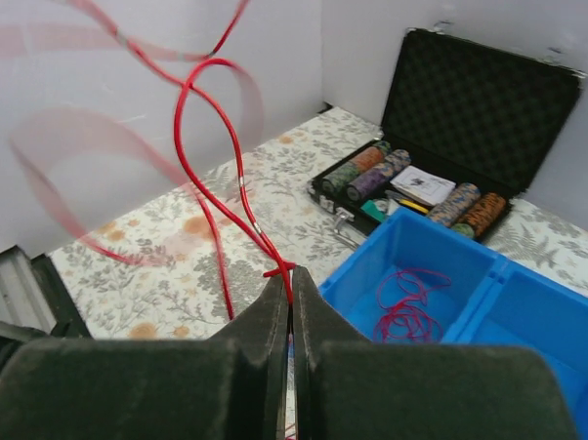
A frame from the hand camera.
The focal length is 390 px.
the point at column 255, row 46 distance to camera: 78.4 cm
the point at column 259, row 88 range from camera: 84.8 cm
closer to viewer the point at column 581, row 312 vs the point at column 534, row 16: The point at column 581, row 312
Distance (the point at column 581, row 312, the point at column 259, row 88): 70.4 cm
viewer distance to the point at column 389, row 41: 76.7 cm
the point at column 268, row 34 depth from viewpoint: 78.9 cm
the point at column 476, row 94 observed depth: 63.9 cm
